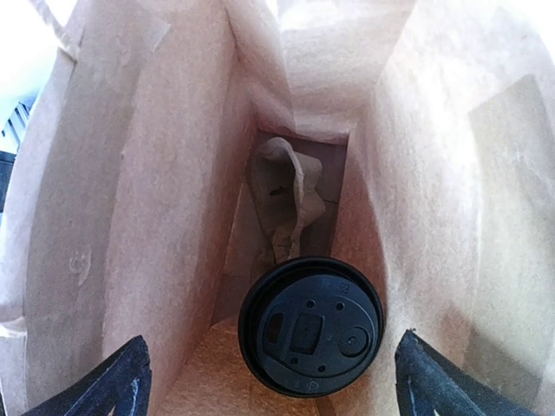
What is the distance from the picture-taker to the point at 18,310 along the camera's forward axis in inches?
2.26

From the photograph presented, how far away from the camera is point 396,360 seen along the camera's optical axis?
0.093 m

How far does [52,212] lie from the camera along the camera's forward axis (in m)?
0.069

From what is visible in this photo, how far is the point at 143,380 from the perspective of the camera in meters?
0.085

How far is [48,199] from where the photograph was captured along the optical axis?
0.219ft

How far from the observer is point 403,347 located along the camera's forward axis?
8.9 cm

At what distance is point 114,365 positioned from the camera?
0.231ft

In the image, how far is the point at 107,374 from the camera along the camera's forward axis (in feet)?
0.217

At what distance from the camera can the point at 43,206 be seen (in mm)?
65

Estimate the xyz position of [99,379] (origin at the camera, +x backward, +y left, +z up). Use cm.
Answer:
(-6.3, 4.6, -4.7)

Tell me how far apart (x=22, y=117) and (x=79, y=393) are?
631 millimetres

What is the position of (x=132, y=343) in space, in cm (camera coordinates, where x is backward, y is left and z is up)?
(-8.4, 4.5, -4.5)

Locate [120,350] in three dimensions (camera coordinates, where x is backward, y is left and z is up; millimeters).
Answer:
(-78, 47, -45)
